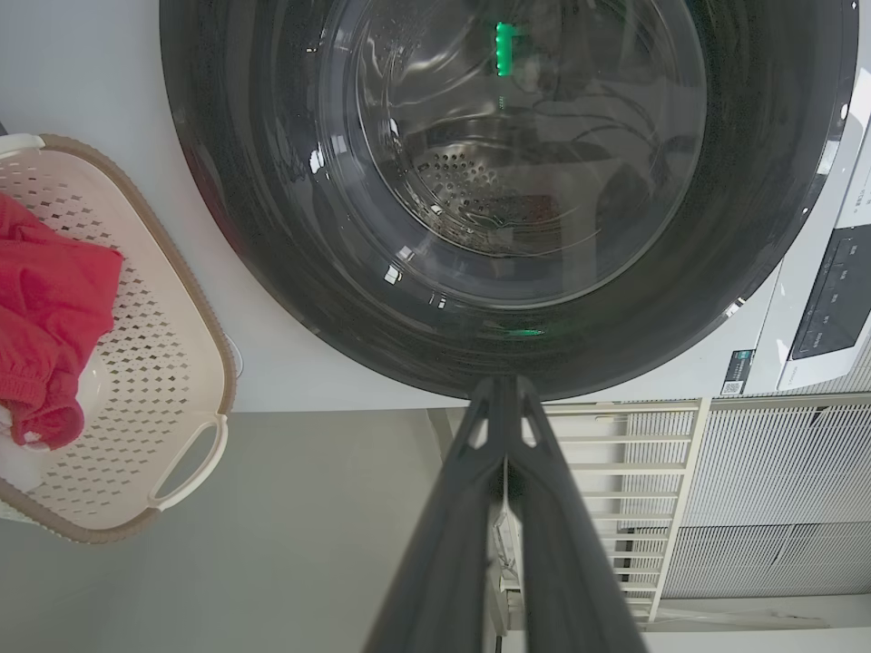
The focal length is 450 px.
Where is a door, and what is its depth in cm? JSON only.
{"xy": [504, 182], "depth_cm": 40.2}
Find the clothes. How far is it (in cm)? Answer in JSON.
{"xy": [24, 299], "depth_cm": 29.3}
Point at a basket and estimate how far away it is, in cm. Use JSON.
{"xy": [187, 400], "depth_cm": 45.0}
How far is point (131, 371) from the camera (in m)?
0.454
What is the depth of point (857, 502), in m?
1.742
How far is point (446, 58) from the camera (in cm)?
35.6
